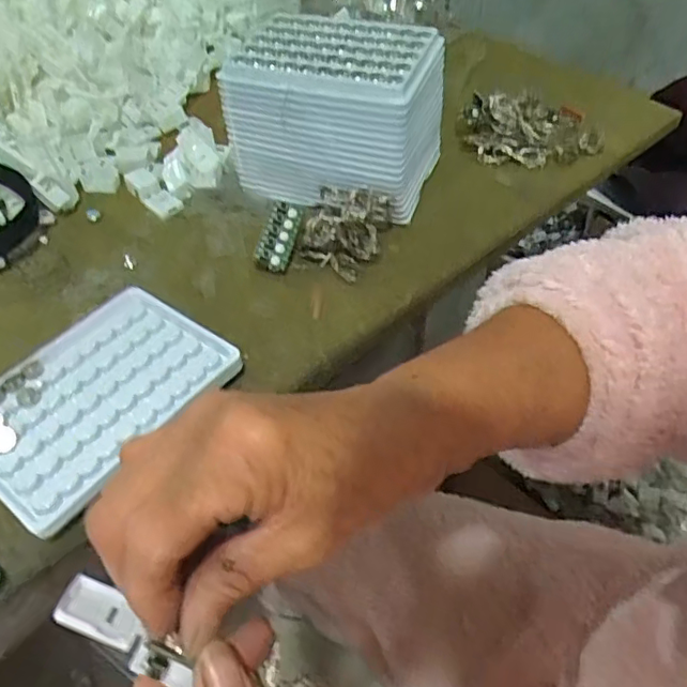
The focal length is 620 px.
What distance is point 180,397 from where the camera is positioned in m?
0.33

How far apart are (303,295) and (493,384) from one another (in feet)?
0.57

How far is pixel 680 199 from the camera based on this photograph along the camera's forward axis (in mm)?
1080

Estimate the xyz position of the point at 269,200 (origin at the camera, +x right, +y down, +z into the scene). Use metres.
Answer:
(-0.055, -0.105, 0.457)

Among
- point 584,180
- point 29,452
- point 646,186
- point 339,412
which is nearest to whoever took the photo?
point 339,412

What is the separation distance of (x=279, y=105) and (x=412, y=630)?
1.276ft

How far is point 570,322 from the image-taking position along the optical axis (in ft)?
0.92

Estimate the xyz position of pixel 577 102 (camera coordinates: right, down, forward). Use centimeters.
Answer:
(26.4, -27.3, 70.1)

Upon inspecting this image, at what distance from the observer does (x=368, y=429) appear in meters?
0.21

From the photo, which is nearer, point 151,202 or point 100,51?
point 151,202

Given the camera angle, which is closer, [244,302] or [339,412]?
[339,412]

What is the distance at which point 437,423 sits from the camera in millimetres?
230

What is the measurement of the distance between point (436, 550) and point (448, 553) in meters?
0.01

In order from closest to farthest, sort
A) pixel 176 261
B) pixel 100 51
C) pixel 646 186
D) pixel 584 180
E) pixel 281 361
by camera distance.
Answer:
pixel 281 361, pixel 176 261, pixel 584 180, pixel 100 51, pixel 646 186

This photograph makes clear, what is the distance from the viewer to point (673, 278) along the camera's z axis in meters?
0.29

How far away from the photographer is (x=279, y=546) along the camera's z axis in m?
0.21

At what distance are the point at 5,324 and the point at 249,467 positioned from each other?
0.894 feet

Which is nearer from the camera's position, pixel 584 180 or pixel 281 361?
pixel 281 361

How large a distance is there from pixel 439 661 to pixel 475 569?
7.1 centimetres

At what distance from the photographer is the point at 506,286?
12.66 inches

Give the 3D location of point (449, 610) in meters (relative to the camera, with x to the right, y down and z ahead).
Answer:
(0.079, 0.198, 0.460)

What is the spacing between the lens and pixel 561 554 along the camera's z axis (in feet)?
1.50

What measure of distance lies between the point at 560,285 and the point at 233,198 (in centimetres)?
26.0
